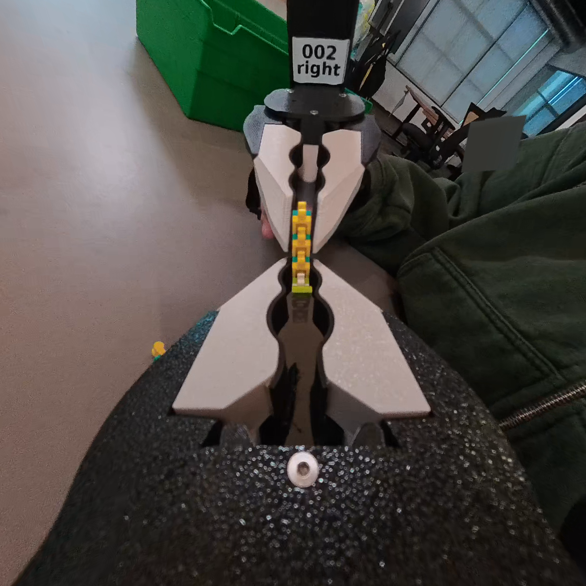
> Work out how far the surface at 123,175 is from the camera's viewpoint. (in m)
0.208 metres
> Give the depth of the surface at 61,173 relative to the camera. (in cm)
18.2 centimetres
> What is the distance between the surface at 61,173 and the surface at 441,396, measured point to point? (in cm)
25.2 centimetres
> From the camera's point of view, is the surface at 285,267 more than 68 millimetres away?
yep
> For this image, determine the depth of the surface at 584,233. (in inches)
7.1 inches
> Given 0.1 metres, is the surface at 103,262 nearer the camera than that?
nope
